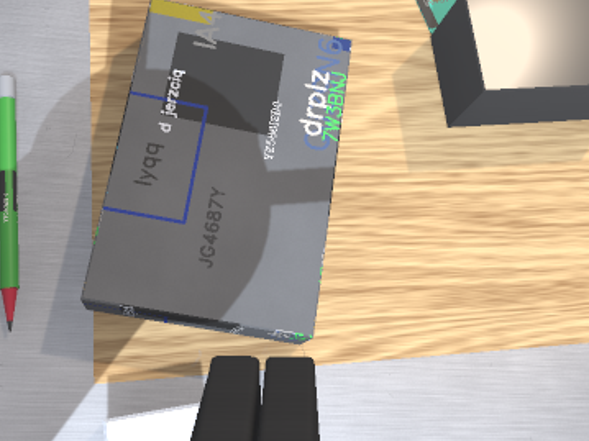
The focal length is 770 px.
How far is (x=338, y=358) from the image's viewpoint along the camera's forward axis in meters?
0.34

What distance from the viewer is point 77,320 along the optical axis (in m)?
0.33

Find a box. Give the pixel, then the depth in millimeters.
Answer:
(222, 176), 322 millimeters

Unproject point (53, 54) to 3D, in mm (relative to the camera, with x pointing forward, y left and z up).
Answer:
(356, 113, 78)

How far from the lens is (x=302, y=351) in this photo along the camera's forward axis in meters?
0.34

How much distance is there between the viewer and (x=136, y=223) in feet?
1.02

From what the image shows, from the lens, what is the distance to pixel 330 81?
34.2 cm

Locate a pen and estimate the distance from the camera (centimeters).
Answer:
[7, 194], 32.9 centimeters

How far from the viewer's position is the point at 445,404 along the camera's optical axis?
13.72 inches

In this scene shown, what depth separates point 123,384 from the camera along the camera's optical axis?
1.072 feet

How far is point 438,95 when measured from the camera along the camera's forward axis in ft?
1.26
